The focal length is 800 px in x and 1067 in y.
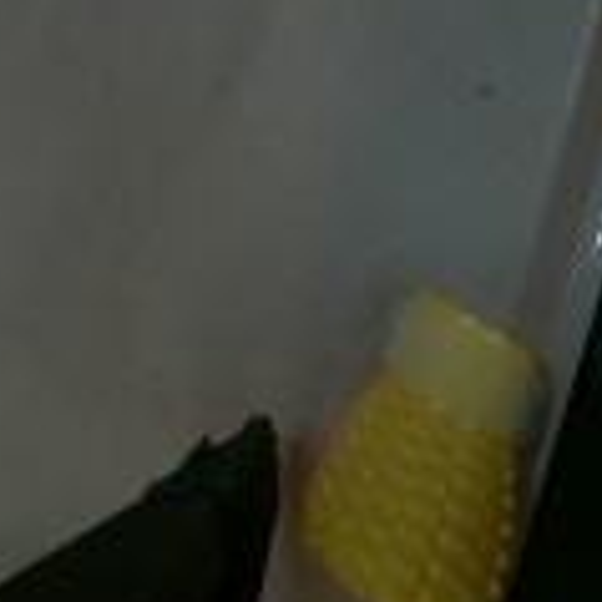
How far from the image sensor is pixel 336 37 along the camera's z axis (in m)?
0.151

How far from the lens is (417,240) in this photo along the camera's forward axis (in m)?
0.153

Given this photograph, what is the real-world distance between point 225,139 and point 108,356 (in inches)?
1.58

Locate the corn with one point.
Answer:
(432,478)

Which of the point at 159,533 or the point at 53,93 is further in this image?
the point at 53,93

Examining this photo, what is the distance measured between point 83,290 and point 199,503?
6.3cm

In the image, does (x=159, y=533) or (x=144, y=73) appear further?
(x=144, y=73)

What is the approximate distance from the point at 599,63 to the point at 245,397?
8.4 cm

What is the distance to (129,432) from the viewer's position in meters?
0.165

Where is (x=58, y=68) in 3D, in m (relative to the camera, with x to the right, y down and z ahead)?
(-0.045, -0.033, 0.159)

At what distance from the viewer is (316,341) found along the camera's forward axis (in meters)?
0.158

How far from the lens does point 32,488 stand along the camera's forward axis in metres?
0.169

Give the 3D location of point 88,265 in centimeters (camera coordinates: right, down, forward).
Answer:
(-4.1, -0.5, 16.2)

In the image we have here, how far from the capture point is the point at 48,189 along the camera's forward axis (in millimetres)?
162

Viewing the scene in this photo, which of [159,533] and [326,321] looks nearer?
[159,533]

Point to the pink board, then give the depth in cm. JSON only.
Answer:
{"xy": [164, 260], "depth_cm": 16.0}

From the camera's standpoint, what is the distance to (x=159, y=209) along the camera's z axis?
0.523 feet

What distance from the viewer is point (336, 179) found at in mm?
154

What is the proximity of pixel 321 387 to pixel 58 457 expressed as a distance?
0.180ft
